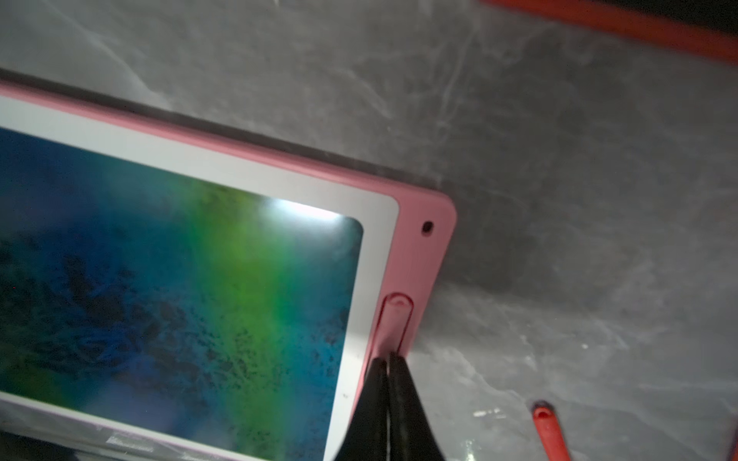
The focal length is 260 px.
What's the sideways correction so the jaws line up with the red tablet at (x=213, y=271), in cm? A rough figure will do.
left: 6
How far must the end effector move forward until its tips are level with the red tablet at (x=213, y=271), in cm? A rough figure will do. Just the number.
1
